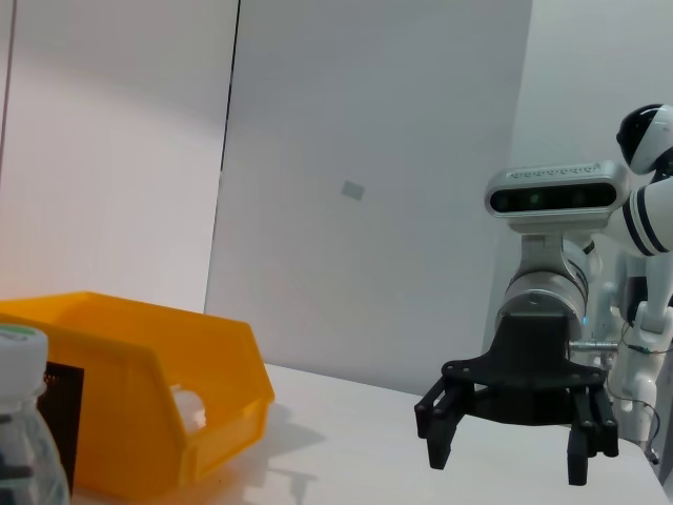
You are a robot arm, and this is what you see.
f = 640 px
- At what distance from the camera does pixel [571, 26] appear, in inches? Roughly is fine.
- 92 in
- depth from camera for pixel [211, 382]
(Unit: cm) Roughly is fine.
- 57 cm
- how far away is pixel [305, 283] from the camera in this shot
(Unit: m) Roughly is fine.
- 0.89 m
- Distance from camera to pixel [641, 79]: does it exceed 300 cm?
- no
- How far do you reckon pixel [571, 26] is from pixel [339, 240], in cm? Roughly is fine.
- 186 cm
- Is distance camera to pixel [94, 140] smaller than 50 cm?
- no
